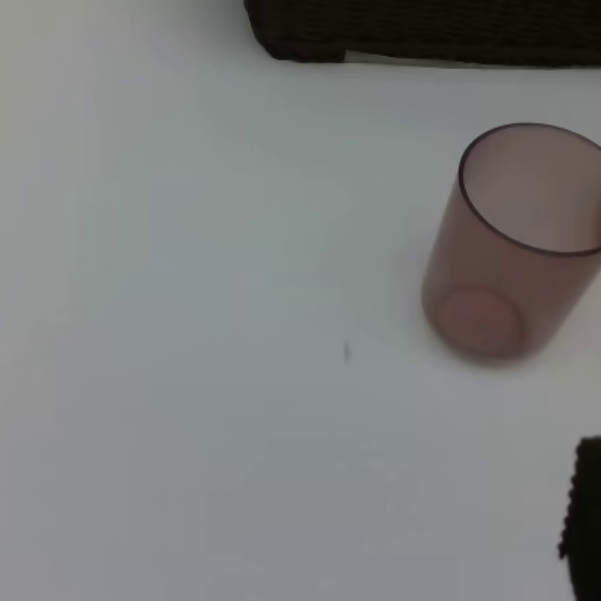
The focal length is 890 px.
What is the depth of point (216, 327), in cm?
44.2
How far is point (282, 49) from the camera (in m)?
0.55
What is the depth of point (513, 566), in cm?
37.5
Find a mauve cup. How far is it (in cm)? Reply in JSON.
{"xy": [541, 204], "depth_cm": 41.2}
